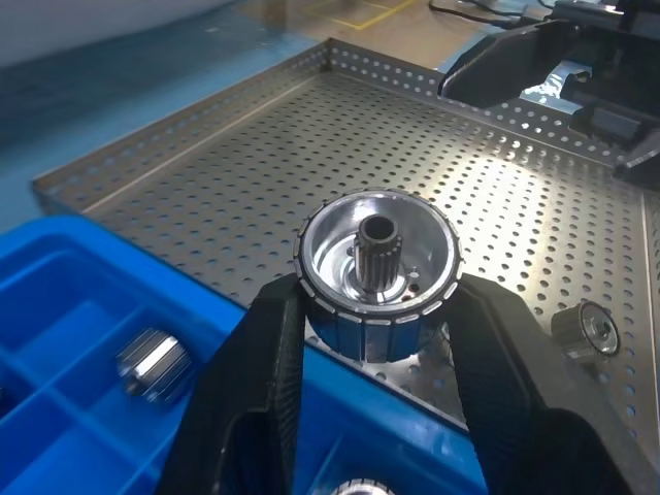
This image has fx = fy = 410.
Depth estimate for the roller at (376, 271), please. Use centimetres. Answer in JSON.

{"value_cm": 8.8}

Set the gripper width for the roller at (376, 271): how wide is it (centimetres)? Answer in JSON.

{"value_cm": 3.5}

